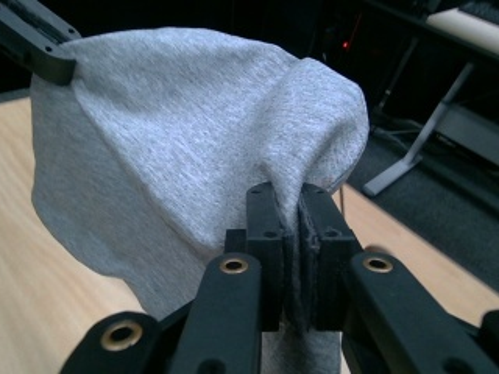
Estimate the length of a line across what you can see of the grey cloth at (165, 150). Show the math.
True size ≈ 17.7 cm
Opposite edges: (68, 248), (271, 45)
Apparent size = sqrt((271 - 68)^2 + (248 - 45)^2) = 287 px
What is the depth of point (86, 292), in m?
0.338
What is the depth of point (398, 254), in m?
0.453
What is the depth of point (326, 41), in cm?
198.6
